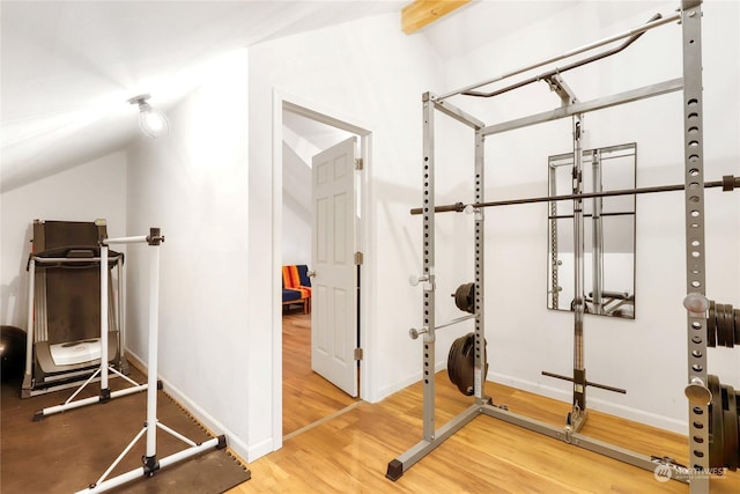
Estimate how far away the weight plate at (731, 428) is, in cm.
124.5
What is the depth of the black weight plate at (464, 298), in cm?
243.6
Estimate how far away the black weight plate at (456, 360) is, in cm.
232.8
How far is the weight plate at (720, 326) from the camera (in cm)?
126.7
